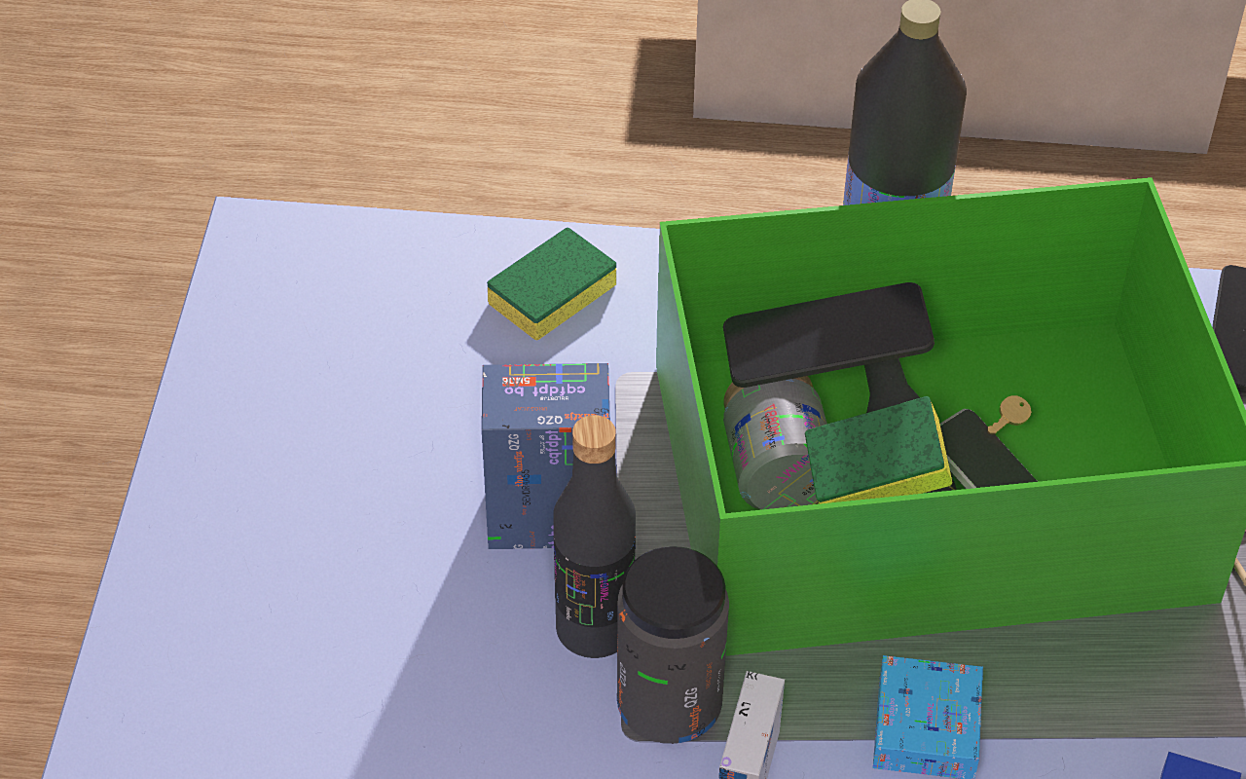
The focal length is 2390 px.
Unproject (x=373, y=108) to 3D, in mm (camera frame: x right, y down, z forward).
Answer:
(-375, -422, 3590)

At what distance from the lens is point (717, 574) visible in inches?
66.25

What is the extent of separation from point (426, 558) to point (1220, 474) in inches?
23.99

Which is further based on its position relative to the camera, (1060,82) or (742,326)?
(1060,82)

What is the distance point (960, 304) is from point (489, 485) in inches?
17.57

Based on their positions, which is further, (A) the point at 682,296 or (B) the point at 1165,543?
(A) the point at 682,296

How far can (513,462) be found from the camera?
1.802 meters

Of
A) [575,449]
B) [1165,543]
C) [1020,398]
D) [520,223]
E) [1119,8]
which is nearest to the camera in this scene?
[575,449]

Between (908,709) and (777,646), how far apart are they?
0.391 ft

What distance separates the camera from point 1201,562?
1.807m

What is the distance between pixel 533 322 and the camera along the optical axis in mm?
2015

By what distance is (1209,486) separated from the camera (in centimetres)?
173.6

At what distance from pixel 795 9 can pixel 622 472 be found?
1.608 m

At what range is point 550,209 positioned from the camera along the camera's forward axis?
3.450m

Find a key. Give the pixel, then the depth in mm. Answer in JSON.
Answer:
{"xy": [1011, 413], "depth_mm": 1907}

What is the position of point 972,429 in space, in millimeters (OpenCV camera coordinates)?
(277, 32, 1893)

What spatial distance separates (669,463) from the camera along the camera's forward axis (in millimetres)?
1940

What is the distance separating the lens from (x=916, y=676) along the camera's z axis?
5.806ft
